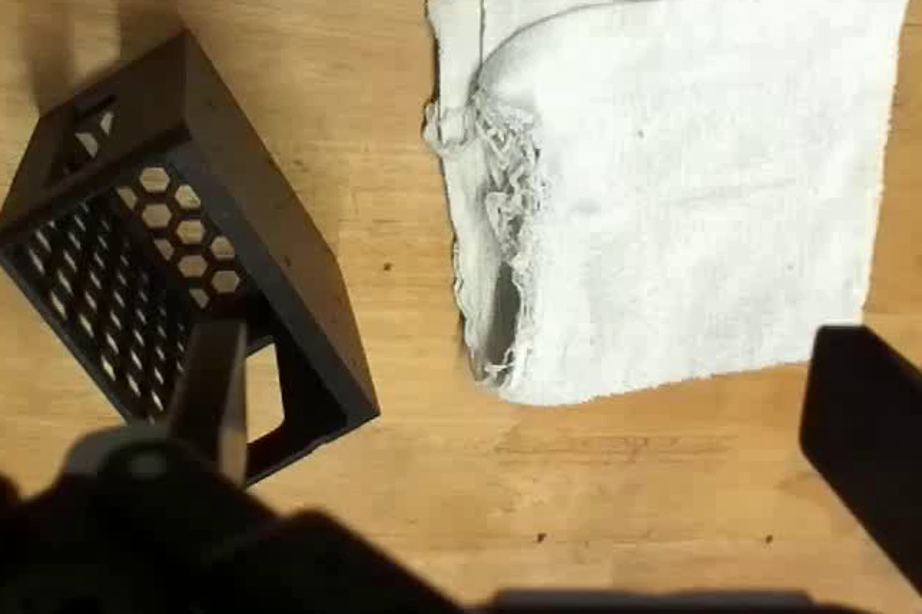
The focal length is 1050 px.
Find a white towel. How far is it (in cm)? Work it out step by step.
Location: (653, 135)
Opposite edges: (445, 182), (882, 169)
Span in pixels = sqrt((882 - 445)^2 + (182 - 169)^2) = 437 px
True span: about 21.7 cm
Distance from the camera = focal length * true span / span in pixels = 1050 * 21.7 / 437 = 52.1 cm
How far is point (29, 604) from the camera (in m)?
0.109
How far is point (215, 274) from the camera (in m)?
0.494
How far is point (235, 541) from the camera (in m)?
0.096
